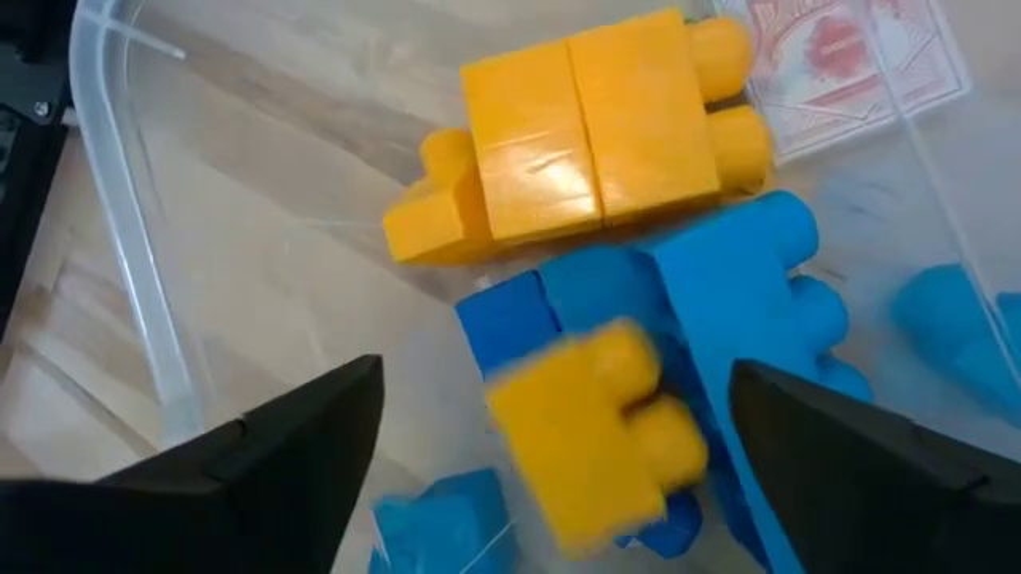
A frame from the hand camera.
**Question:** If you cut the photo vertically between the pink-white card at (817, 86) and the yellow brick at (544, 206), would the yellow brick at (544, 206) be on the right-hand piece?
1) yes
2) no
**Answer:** 2) no

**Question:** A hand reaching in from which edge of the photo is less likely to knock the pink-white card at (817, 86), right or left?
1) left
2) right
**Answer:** 1) left

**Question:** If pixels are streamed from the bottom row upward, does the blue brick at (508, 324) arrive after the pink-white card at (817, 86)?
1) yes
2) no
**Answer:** 2) no

